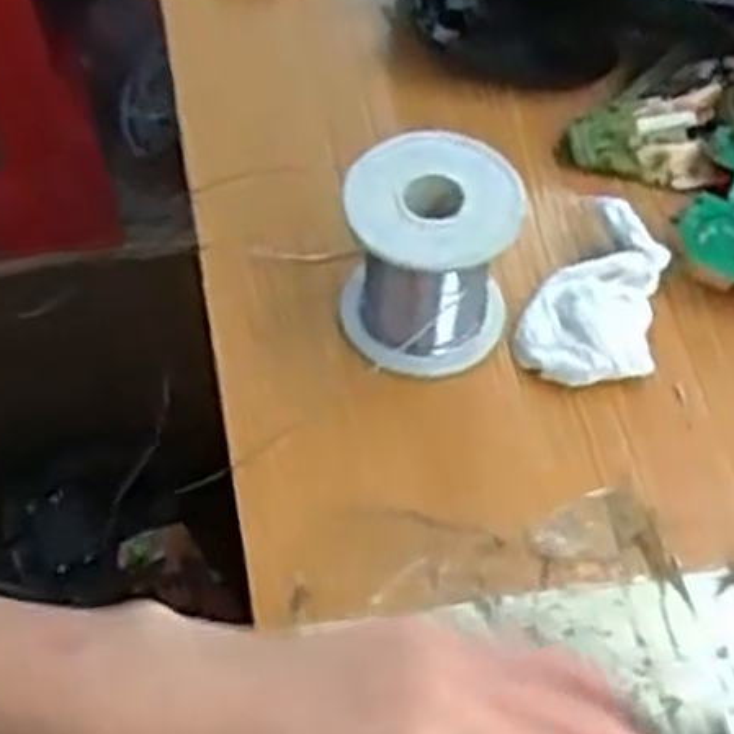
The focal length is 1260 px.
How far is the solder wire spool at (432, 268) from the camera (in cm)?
46.3
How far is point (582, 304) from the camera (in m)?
0.46
